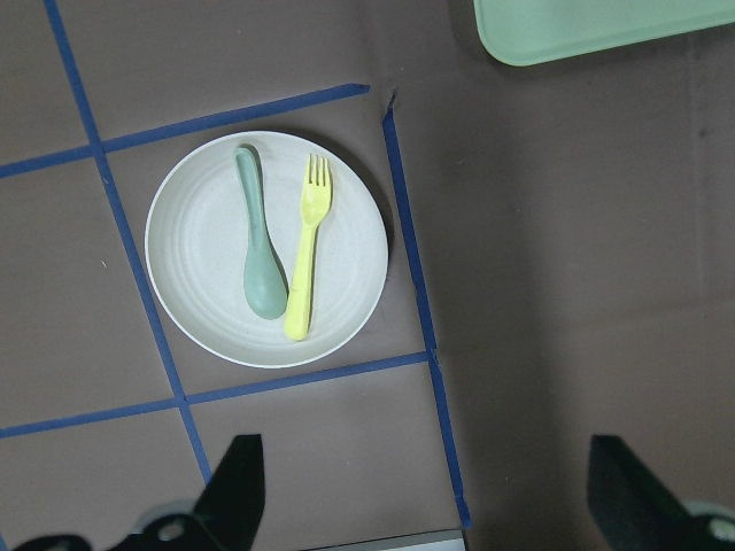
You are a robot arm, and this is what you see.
<question>Calculate the distance from the plate @ (198, 215) to the fork @ (317, 178).</question>
<answer>That's roughly 11.0 centimeters.</answer>
<question>What's the actual width across the plate @ (198, 215)?</question>
<answer>The plate @ (198, 215): about 20.5 centimeters.</answer>
<question>So how far away from us is the plate @ (198, 215) in this picture?</question>
<answer>Roughly 46.0 centimeters from the viewpoint.</answer>
